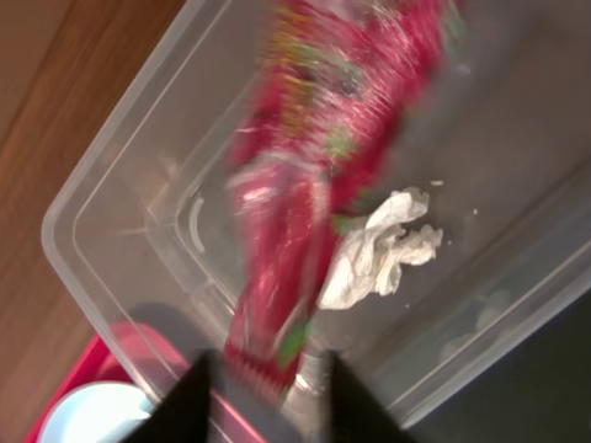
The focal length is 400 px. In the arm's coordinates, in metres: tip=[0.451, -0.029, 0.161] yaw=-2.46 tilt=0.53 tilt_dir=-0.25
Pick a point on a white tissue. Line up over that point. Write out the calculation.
White tissue: pixel (378, 246)
Where the gripper would land: (351, 282)
Offset right in the picture ~ 0.014 m
Offset up in the picture ~ 0.019 m
Picture right, in the arm's axes = (cos(yaw), sin(yaw)) = (cos(-2.46), sin(-2.46)) = (-0.777, -0.630)
Picture up, in the arm's axes = (-sin(yaw), cos(yaw)) = (0.630, -0.777)
Move = offset right * picture right + offset up * picture up = 0.014 * (-0.777, -0.630) + 0.019 * (0.630, -0.777) = (0.001, -0.024) m
Goal = tip + move = (0.451, -0.029) + (0.001, -0.024) = (0.452, -0.053) m
Length of the move = sqrt(0.001**2 + (-0.024)**2) = 0.024 m
Already lined up (within 0.02 m)? 0.024 >= 0.02, so no
